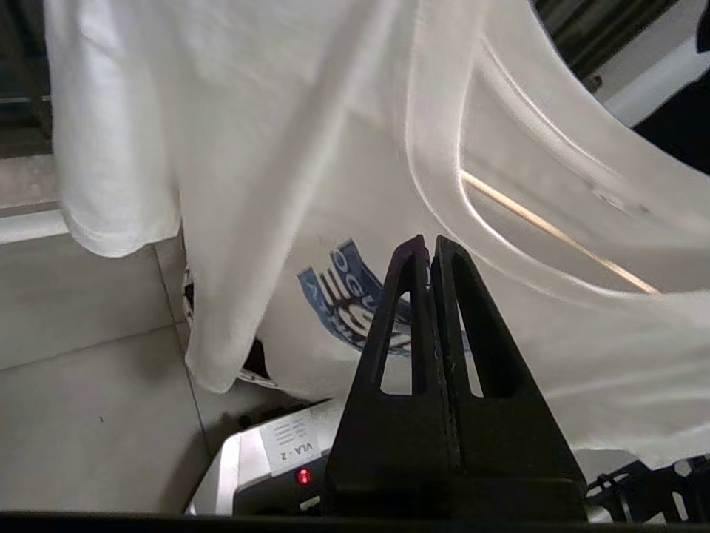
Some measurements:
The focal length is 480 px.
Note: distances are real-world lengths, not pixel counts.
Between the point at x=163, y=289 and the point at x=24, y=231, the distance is 31.1 centimeters.
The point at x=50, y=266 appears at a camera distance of 115.0 centimeters.
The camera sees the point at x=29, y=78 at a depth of 77.6 centimeters.
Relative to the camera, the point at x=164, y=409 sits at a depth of 115.1 centimeters.
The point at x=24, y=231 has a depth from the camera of 99.5 centimeters.
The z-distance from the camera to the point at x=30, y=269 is 113.8 centimeters.
